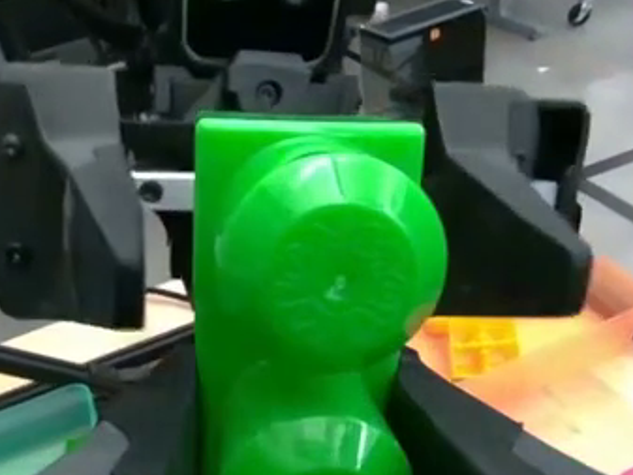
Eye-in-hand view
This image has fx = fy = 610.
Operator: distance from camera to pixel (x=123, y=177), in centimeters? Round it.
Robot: 11 centimeters
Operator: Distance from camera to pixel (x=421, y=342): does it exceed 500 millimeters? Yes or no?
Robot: yes
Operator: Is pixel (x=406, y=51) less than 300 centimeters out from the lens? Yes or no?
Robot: yes
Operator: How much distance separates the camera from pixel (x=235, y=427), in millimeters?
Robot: 80 millimeters
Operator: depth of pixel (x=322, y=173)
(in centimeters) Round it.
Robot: 7 centimeters
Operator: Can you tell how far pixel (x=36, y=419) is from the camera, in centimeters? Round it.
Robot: 58 centimeters
